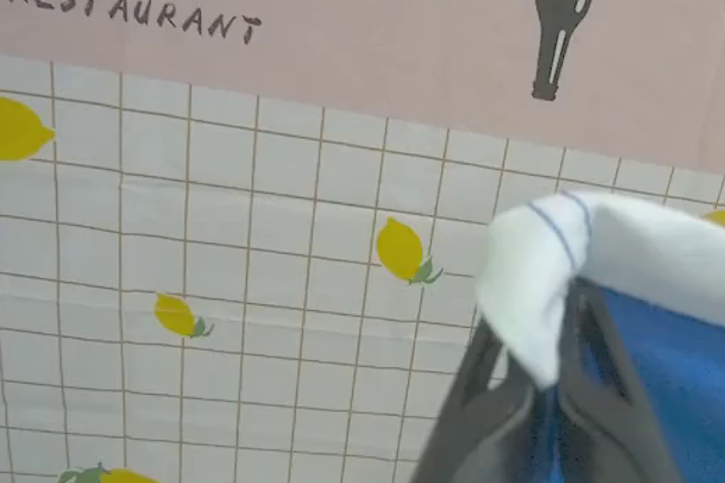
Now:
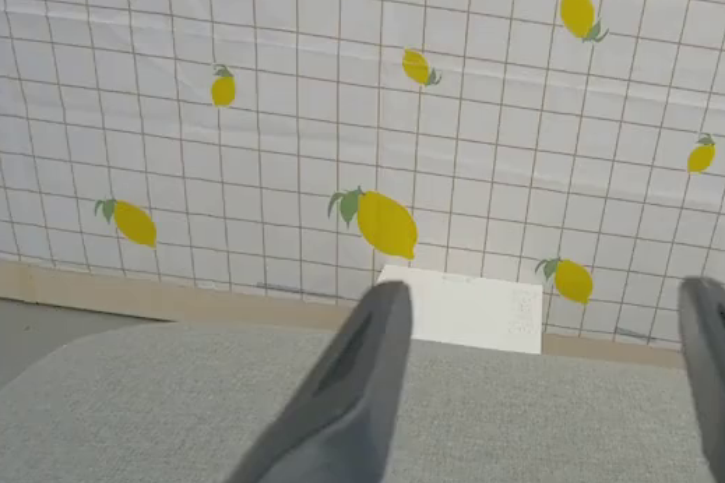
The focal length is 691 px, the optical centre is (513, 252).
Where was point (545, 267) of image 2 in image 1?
out of view
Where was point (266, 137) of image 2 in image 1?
out of view
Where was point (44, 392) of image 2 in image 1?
out of view
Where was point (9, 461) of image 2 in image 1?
out of view
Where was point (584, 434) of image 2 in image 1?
out of view
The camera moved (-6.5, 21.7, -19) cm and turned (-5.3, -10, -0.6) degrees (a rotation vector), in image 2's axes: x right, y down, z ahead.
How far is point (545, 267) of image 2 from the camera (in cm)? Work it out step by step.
In image 1: out of view, so can't triangulate
Estimated depth ≈ 93.4 cm
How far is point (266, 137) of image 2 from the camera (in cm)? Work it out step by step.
In image 1: out of view, so can't triangulate
Estimated depth ≈ 86.7 cm
